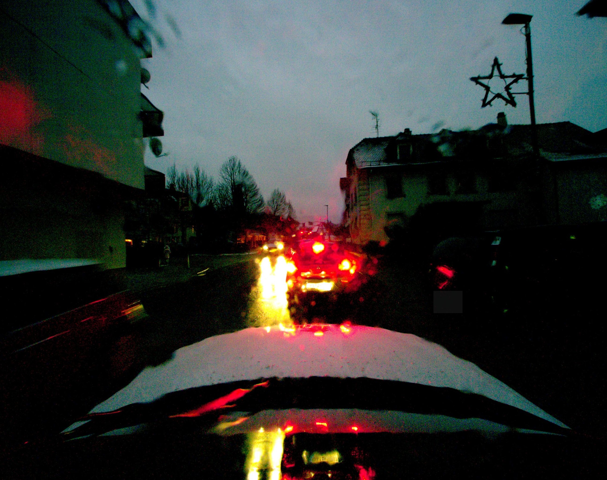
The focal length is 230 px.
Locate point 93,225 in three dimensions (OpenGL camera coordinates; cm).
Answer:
(-761, 46, -805)

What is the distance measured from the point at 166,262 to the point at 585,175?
2754 cm

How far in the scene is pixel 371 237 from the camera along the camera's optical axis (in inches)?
669

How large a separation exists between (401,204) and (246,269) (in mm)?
12003

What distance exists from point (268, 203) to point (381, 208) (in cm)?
3593

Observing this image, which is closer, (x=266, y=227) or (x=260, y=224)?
(x=260, y=224)

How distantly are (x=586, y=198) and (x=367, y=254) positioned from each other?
1431 centimetres

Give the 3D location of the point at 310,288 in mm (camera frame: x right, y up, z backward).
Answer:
(66, -1117, -5211)

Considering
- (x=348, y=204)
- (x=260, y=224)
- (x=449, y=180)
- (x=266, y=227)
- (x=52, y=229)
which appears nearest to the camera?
(x=52, y=229)

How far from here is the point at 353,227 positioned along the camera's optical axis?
22.7 m

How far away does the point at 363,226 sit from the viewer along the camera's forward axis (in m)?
17.1

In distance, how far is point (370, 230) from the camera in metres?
17.0

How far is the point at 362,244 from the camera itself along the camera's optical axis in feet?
56.6

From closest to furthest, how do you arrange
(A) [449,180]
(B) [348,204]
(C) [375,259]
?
(C) [375,259] → (A) [449,180] → (B) [348,204]

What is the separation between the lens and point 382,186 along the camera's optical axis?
16999 millimetres

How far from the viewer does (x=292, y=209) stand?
5163 centimetres

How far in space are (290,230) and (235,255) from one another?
5158 cm

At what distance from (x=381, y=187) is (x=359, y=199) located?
1751mm

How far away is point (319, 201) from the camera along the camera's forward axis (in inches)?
217

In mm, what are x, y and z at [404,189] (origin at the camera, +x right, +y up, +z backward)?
(7149, 3621, -16830)

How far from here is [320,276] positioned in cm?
526

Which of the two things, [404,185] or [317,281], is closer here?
[317,281]

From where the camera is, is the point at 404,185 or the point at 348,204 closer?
the point at 404,185
